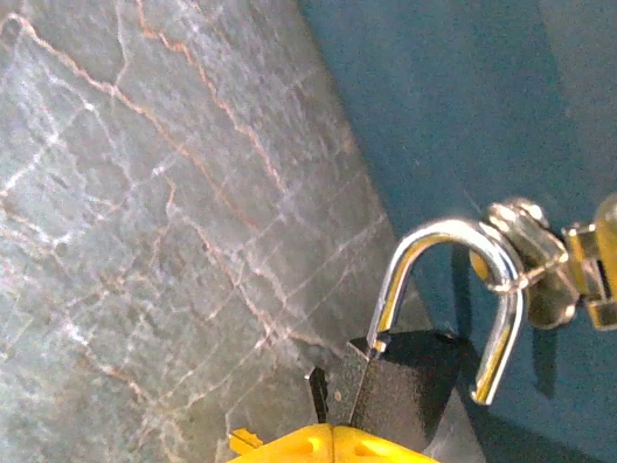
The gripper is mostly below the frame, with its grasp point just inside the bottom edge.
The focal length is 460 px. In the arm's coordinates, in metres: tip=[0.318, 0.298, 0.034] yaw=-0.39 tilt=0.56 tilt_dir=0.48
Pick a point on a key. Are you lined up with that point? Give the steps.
Key: at (319, 395)
Going straight down, the gripper lands at: (313, 423)
Error right in the picture ≈ 0.002 m
Error up in the picture ≈ 0.006 m
Picture right, in the arm's axes = (cos(yaw), sin(yaw)) = (cos(-0.39), sin(-0.39)) = (0.925, -0.380)
Picture up, in the arm's axes = (-sin(yaw), cos(yaw)) = (0.380, 0.925)
Move = error right × picture right + error up × picture up = 0.002 × (0.925, -0.380) + 0.006 × (0.380, 0.925) = (0.004, 0.005) m
New position = tip + move = (0.318, 0.298) + (0.004, 0.005) = (0.322, 0.303) m
Length of the move = √(0.004² + 0.005²) = 0.006 m
Lined up (within 0.02 m)? 0.006 < 0.02, so yes
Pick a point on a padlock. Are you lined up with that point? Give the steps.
Padlock: at (409, 380)
Going straight down, the gripper lands at: (313, 423)
Error right in the picture ≈ 0.014 m
Error up in the picture ≈ 0.013 m
Picture right, in the arm's axes = (cos(yaw), sin(yaw)) = (cos(-0.39), sin(-0.39)) = (0.925, -0.380)
Picture up, in the arm's axes = (-sin(yaw), cos(yaw)) = (0.380, 0.925)
Move = error right × picture right + error up × picture up = 0.014 × (0.925, -0.380) + 0.013 × (0.380, 0.925) = (0.018, 0.007) m
New position = tip + move = (0.318, 0.298) + (0.018, 0.007) = (0.336, 0.305) m
Length of the move = √(0.018² + 0.007²) = 0.019 m
Lined up (within 0.02 m)? 0.019 < 0.02, so yes
